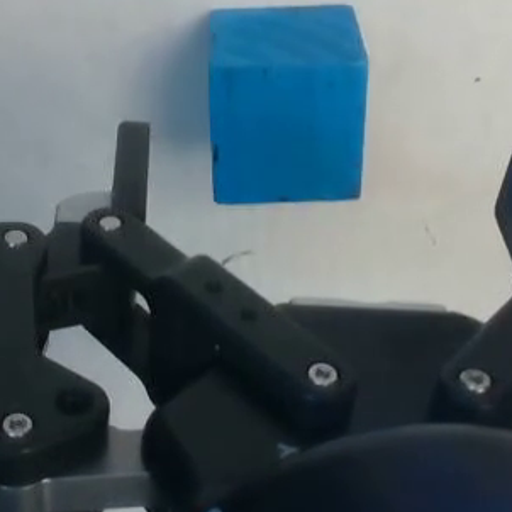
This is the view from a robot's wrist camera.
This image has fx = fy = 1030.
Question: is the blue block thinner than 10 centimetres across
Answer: yes

